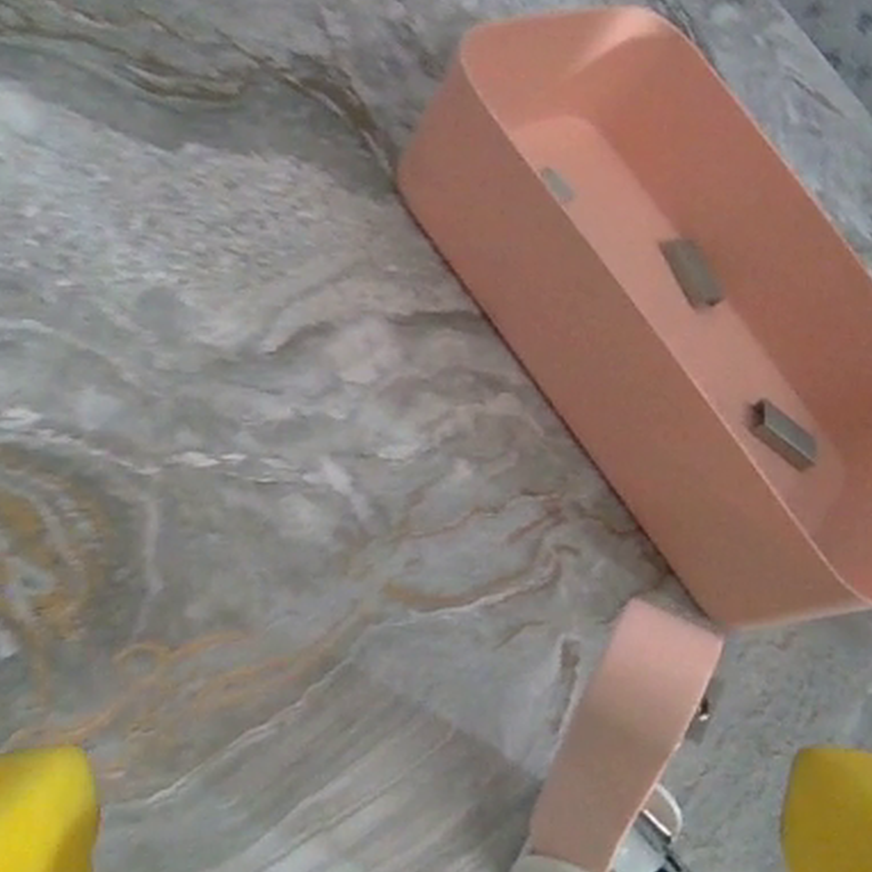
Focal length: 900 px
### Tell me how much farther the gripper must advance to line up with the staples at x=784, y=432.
8.0 in

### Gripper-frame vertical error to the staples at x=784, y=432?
1.8 in down

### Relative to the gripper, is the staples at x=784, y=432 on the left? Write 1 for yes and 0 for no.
0

